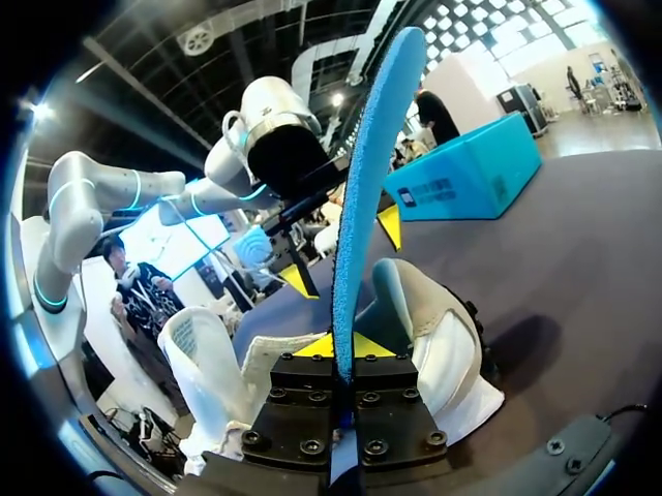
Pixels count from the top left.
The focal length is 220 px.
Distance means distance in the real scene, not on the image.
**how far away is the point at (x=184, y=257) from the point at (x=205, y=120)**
roughly 4.95 m

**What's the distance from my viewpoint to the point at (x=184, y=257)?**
roughly 1.43 m

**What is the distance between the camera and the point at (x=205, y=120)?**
roughly 4.00 m

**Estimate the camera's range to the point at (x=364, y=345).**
roughly 0.10 m

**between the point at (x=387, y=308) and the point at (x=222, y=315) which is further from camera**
the point at (x=222, y=315)

